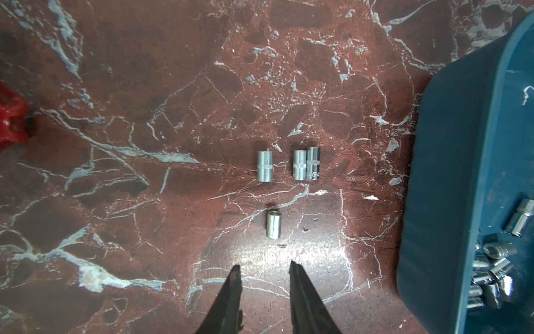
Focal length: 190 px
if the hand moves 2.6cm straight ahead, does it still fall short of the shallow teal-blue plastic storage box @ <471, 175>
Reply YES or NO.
YES.
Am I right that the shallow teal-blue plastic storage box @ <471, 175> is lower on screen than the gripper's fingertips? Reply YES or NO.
NO.
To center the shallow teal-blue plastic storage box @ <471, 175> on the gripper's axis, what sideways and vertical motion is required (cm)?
12.5cm to the right, then 3.2cm up.
